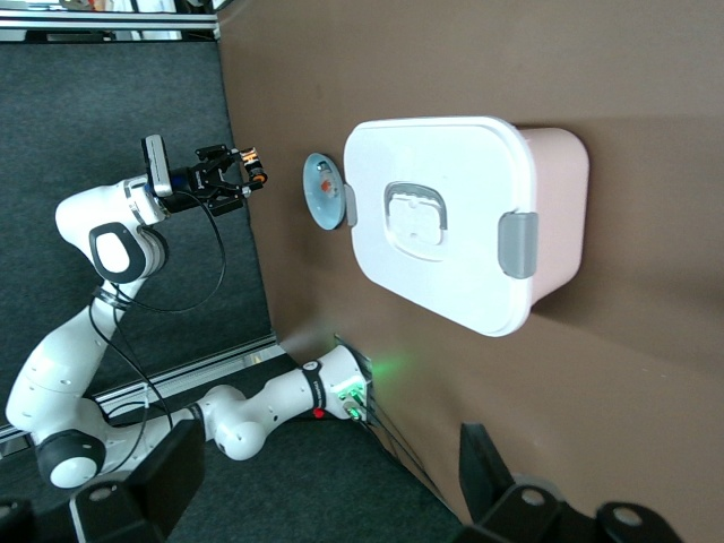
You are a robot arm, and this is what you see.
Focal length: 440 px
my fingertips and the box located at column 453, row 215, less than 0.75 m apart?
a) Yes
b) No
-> a) Yes
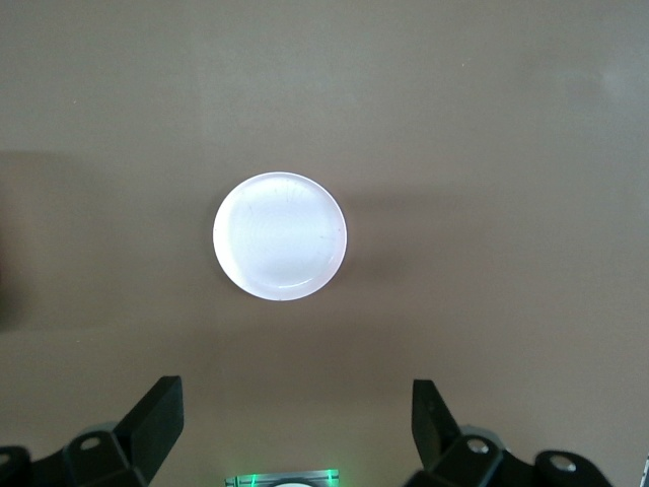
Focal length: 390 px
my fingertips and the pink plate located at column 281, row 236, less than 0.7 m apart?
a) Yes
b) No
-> a) Yes
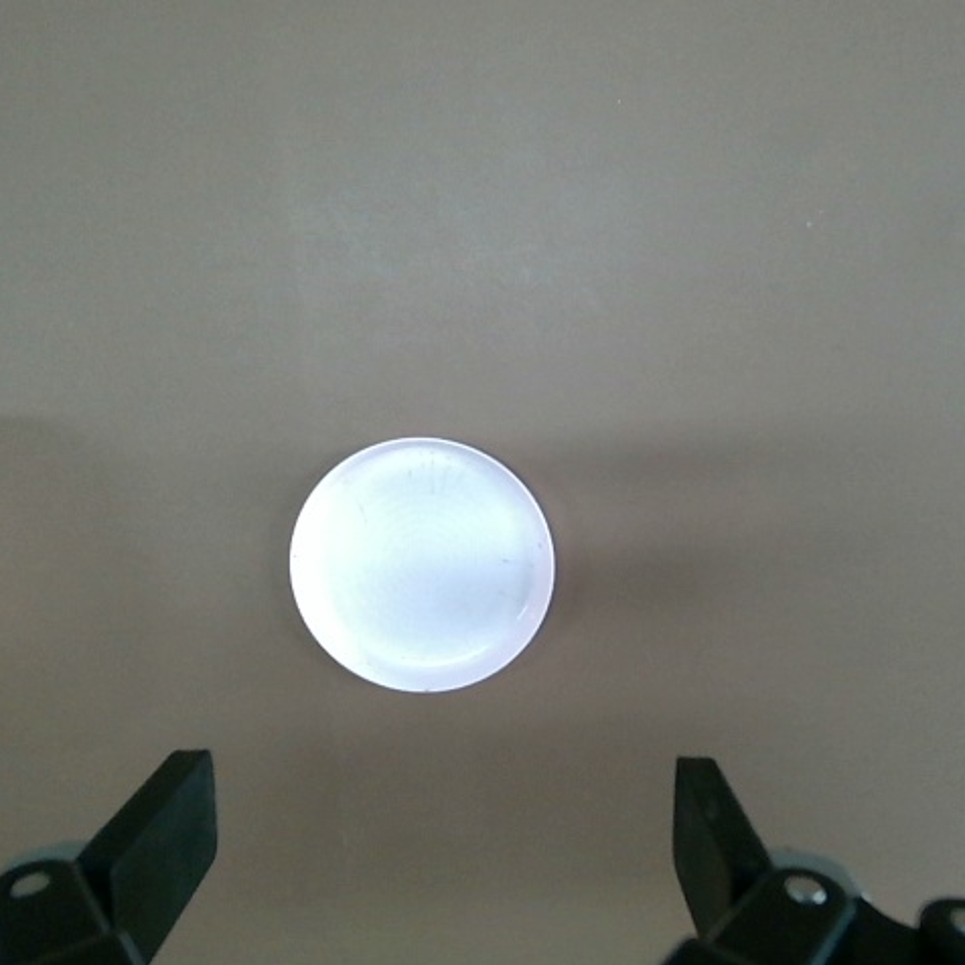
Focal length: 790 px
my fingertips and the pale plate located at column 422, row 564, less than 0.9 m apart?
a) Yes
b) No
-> a) Yes
